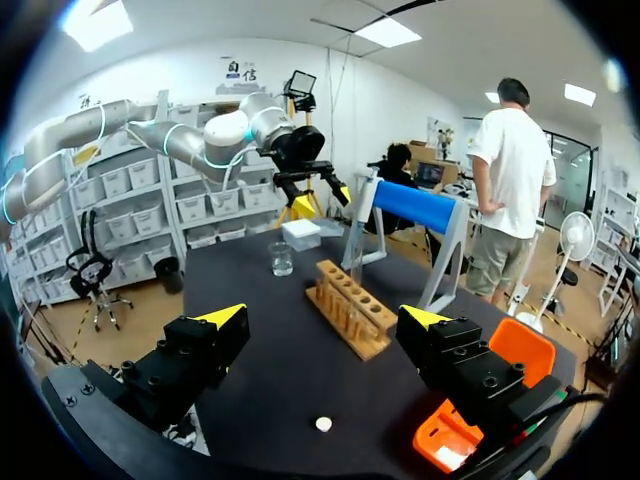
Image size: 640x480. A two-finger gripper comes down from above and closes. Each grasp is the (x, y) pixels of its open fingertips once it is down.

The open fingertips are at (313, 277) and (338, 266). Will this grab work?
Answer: No

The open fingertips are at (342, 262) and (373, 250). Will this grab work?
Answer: Yes

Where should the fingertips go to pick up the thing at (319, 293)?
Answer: [[347, 260], [369, 252]]

